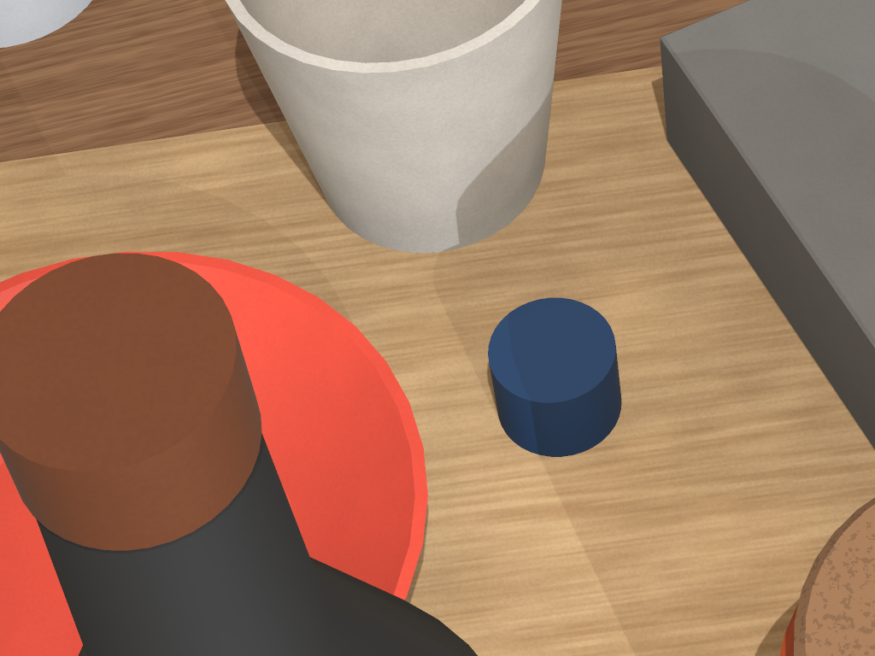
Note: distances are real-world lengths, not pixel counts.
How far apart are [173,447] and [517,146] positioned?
0.373 metres

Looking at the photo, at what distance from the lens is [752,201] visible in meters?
0.645

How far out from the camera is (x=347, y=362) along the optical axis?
0.641 m

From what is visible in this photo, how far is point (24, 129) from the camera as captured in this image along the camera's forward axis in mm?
725

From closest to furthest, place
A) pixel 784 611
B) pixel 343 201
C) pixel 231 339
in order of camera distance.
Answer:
pixel 231 339, pixel 784 611, pixel 343 201

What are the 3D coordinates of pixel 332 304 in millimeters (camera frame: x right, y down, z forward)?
(-27, -6, 678)

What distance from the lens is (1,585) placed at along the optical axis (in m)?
0.636

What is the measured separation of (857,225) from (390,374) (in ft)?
0.378

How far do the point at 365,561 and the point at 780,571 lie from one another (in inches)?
3.79

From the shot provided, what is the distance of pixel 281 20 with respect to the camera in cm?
66.9

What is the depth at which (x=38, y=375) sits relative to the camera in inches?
11.84

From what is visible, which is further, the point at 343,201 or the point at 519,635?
the point at 343,201

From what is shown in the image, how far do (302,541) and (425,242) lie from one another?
34.4 centimetres

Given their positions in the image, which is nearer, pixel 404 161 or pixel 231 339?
pixel 231 339

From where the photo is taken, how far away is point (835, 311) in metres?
0.618

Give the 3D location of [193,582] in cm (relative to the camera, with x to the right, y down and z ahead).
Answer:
(-2.9, 3.0, 31.5)

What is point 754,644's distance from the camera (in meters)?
0.608

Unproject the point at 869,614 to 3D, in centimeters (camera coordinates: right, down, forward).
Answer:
(7.6, 5.0, 46.8)

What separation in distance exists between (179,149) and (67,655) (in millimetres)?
155

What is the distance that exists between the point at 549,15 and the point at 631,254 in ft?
0.253

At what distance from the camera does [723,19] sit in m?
0.663

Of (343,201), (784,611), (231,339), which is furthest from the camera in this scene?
(343,201)
